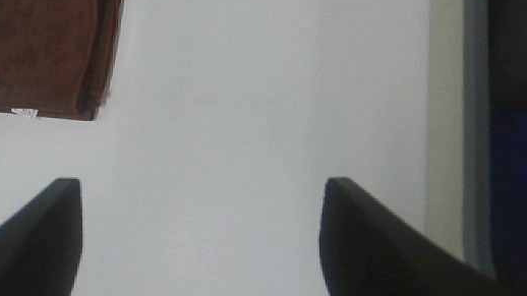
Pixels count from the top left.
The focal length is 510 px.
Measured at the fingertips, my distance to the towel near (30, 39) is forty centimetres.
